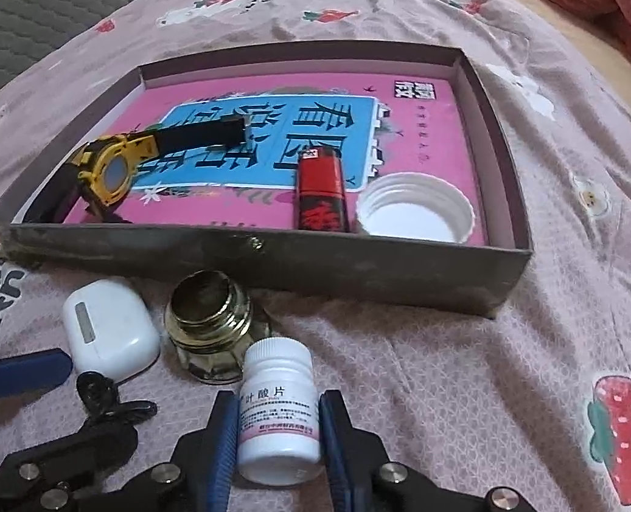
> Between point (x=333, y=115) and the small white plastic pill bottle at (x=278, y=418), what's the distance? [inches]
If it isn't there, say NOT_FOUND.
~8.1 inches
